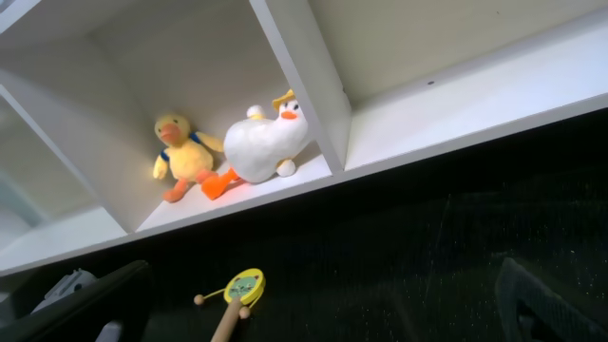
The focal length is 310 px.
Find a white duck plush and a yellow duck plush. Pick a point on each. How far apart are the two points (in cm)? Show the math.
White duck plush: at (264, 142), depth ≈ 34.7 cm
Yellow duck plush: at (184, 157), depth ≈ 46.7 cm
Offset across the image ≈ 13.5 cm
Depth offset = 46.7 - 34.7 = 12.0 cm
Total distance = √(offset across the image² + depth offset²) = √(13.5² + 12.0²) = 18.1 cm
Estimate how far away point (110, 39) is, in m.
0.46
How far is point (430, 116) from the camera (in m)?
0.33
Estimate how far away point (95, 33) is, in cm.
45.4
